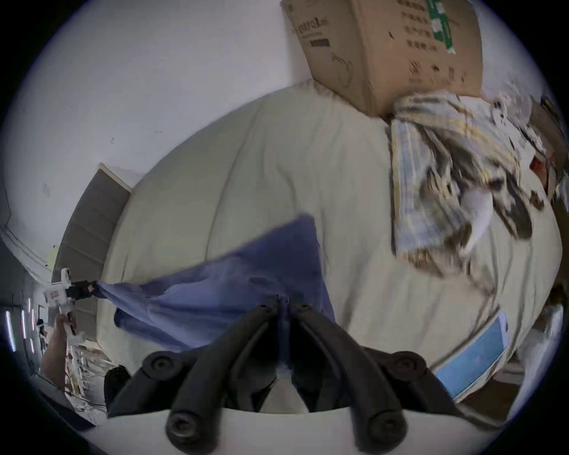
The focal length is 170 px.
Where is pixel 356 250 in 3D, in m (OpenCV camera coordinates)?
(0.098, 0.031, 0.212)

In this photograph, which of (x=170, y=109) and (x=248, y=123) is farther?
(x=170, y=109)

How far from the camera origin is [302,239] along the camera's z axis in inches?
9.48

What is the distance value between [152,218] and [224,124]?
51.5cm

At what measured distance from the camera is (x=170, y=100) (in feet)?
1.982

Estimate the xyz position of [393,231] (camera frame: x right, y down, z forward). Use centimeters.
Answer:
(15.2, 0.5, 20.4)

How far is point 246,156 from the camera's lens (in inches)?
16.33

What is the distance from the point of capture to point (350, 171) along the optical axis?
27.6 centimetres

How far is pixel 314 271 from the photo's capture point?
0.213 metres

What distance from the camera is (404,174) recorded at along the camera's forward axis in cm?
21.6

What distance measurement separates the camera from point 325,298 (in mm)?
193

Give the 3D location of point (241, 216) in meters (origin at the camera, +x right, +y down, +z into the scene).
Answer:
(-0.082, -0.021, 0.312)

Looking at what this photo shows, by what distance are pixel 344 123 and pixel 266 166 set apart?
0.230 meters

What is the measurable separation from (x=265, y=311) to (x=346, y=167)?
282 mm

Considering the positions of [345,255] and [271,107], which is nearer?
[345,255]

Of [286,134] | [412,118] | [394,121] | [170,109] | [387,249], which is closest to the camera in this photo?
[387,249]

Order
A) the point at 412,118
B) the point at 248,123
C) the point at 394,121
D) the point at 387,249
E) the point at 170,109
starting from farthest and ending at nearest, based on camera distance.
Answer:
the point at 170,109 → the point at 248,123 → the point at 394,121 → the point at 412,118 → the point at 387,249

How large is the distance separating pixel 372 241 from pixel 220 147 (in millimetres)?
561

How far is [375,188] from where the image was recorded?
244mm

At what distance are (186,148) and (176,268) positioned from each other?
69.3 centimetres

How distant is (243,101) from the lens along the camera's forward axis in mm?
730

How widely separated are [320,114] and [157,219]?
2.018ft

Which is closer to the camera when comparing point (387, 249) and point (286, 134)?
point (387, 249)
